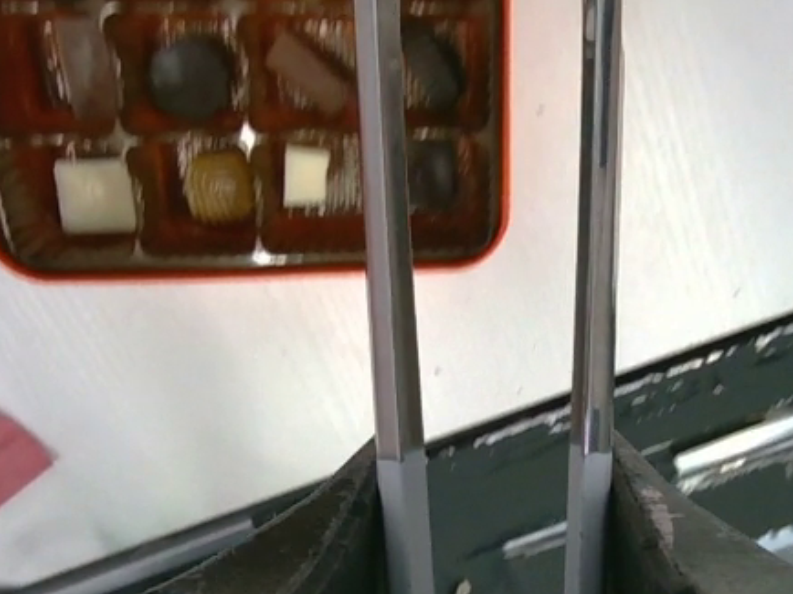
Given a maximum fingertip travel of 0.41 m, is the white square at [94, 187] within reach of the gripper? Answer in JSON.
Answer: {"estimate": true}
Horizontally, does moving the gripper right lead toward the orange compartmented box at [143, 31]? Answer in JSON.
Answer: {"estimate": false}
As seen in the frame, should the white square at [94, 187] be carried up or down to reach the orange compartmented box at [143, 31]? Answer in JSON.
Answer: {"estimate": "up"}
